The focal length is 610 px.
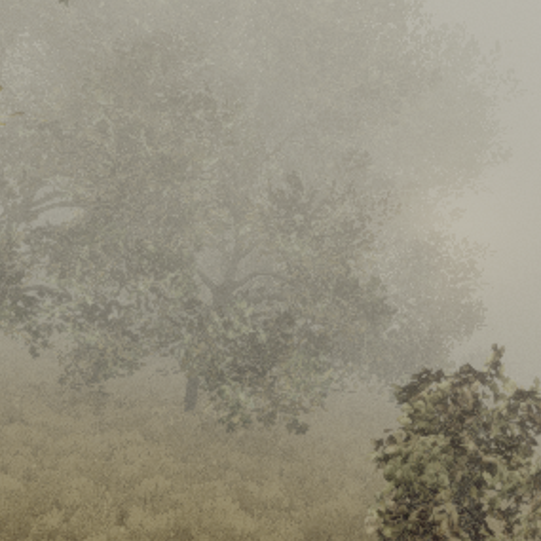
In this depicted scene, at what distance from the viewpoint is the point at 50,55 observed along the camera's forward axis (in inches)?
802

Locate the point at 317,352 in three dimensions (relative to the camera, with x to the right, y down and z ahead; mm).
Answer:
(1589, 2237, 19045)

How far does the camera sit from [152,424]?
18.3 metres

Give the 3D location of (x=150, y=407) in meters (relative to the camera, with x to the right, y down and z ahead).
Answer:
(-3.13, 3.62, 19.93)

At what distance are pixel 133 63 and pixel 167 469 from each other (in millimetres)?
9227

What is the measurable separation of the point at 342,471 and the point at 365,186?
35.9 ft

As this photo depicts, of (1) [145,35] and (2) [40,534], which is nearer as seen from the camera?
(2) [40,534]

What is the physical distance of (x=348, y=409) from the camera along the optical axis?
28.0 metres

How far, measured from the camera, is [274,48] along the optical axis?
2065 cm

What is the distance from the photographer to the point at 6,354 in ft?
96.8

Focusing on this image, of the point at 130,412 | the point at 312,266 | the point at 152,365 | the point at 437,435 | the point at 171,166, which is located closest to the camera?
the point at 437,435

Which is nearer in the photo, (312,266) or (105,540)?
(105,540)

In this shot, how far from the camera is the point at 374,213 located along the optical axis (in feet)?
85.4

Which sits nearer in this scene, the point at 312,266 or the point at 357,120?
the point at 312,266

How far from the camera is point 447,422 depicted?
382 inches

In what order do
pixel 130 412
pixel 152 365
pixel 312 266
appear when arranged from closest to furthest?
pixel 312 266
pixel 130 412
pixel 152 365

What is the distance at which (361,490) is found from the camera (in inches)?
589

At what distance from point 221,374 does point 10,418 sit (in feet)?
17.7

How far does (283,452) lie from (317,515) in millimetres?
4499

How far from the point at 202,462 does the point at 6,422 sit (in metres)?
4.90

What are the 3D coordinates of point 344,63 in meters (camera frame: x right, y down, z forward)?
(2.41, -6.82, 19.05)

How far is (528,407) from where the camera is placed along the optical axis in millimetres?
8780

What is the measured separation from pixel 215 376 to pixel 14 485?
575 cm
